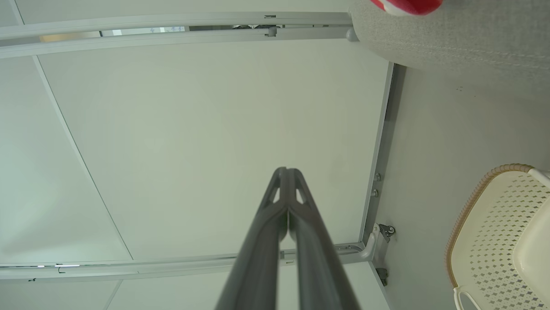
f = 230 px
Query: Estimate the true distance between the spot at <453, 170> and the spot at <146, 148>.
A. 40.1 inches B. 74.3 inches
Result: A
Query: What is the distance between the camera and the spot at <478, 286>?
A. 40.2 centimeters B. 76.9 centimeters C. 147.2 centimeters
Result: A
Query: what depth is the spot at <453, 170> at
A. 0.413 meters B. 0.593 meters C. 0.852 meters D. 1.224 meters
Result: B
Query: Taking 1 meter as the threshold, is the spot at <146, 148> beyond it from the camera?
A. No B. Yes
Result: A
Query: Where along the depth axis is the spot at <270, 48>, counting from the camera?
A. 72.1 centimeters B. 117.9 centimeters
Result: A
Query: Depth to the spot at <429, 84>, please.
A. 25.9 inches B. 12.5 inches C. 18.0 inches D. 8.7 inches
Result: A
